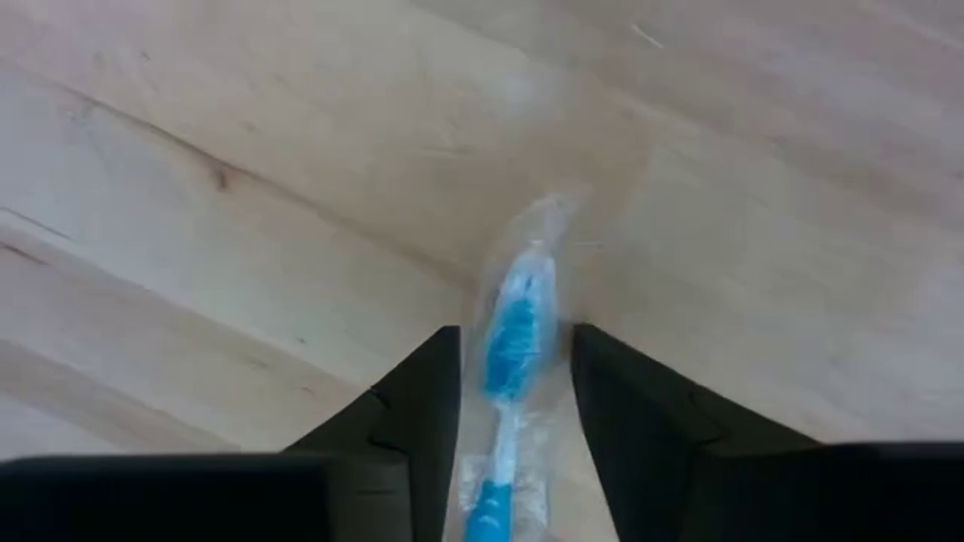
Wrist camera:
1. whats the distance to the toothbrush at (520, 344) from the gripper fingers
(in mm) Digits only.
6
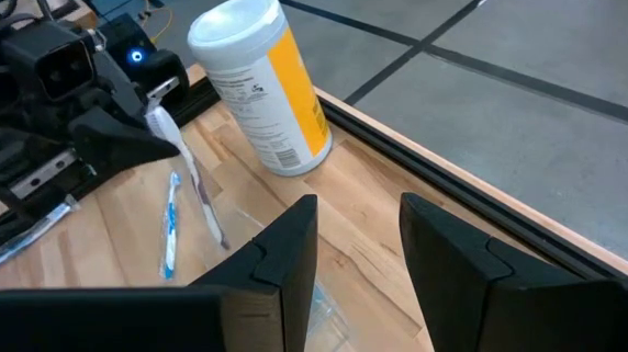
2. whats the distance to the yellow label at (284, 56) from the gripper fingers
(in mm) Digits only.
302
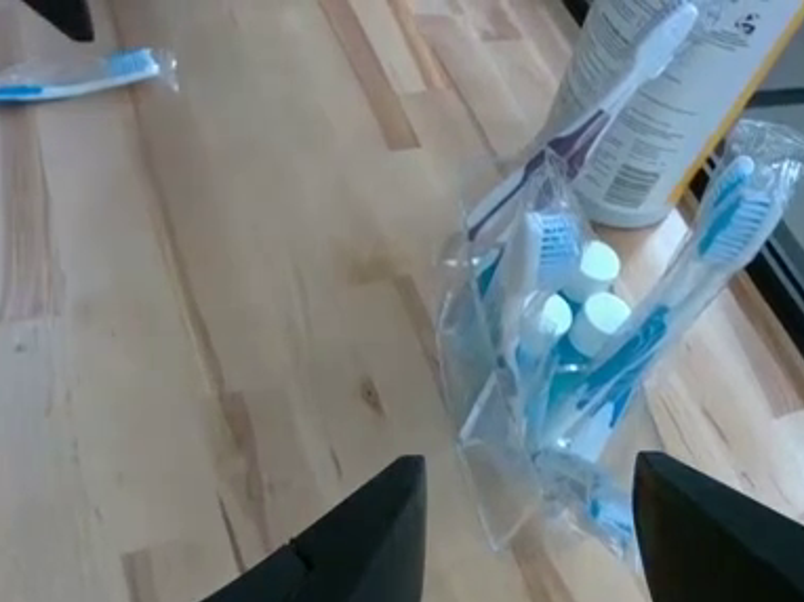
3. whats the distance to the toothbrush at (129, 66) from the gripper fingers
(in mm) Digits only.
441
